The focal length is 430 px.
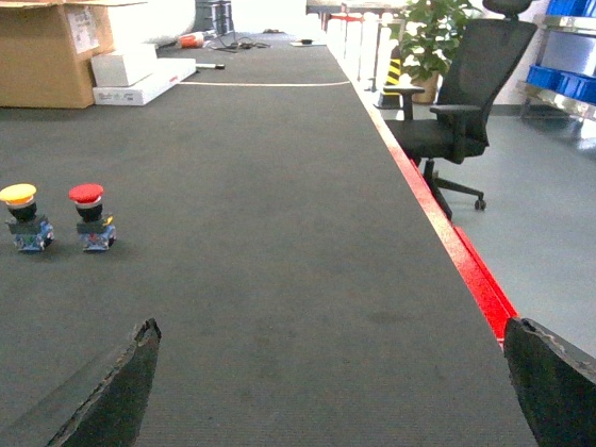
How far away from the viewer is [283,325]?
1.358 feet

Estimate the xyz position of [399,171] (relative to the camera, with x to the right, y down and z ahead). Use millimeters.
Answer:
(187, -94, 798)

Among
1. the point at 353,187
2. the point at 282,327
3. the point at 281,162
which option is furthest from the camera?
the point at 281,162

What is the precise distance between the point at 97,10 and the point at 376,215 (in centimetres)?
100.9

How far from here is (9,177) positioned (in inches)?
28.85

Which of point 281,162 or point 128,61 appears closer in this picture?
point 281,162

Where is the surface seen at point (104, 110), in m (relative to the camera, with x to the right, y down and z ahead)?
(-0.503, -0.295, 1.115)

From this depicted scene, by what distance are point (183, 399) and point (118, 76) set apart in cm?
103.6

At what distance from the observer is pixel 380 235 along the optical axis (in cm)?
57.9

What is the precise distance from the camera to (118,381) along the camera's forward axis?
7.9 centimetres

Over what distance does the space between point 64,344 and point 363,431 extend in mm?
277

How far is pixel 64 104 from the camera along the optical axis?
1.116 m

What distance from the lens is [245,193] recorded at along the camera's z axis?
0.693 metres

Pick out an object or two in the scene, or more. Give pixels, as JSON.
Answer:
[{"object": "office chair", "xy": [464, 94]}]

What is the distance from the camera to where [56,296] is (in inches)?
17.47

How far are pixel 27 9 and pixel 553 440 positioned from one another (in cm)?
120.4

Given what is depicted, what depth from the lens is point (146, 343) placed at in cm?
9.0

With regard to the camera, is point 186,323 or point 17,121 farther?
point 17,121
